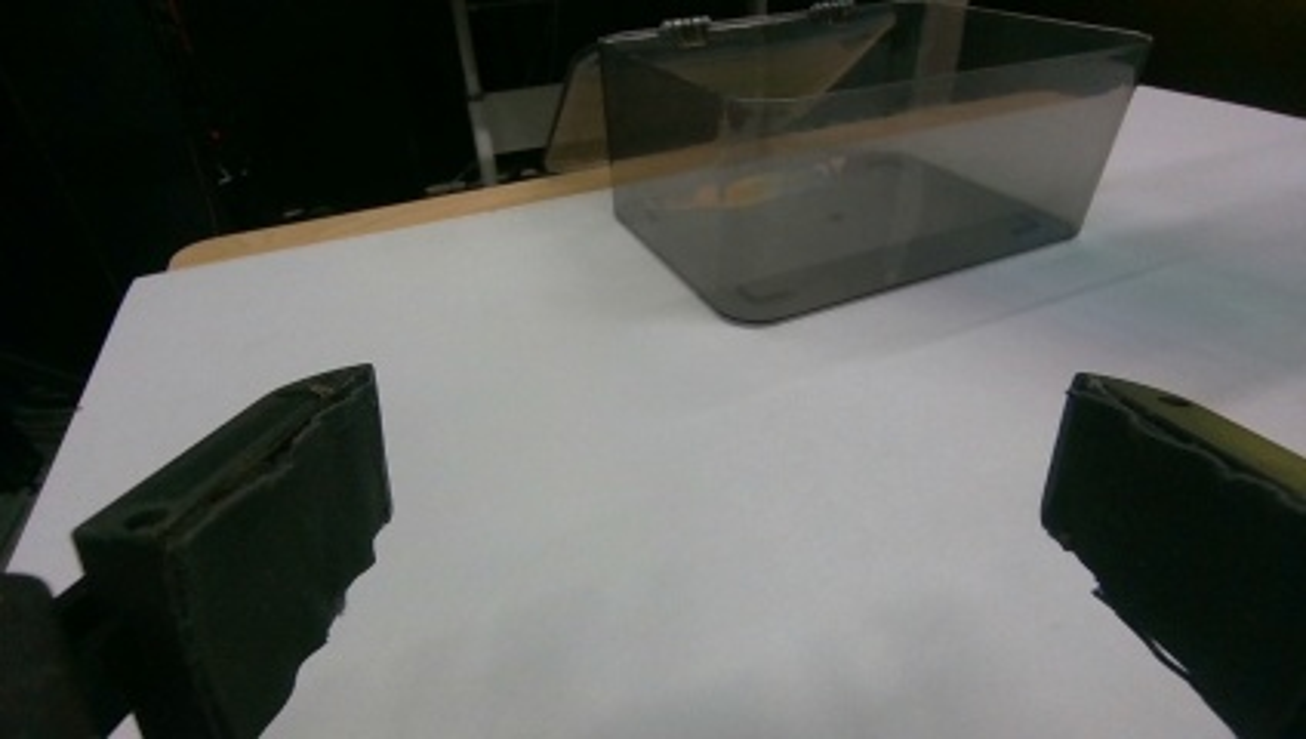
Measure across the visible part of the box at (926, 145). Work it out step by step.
True span ≈ 25.8 cm
Edge pixels: (615, 187), (1122, 119)
Span in pixels = √((1122 - 615)² + (187 - 119)²) = 512 px
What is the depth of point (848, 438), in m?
0.242
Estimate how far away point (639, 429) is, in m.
0.251
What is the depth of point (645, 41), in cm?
37.7
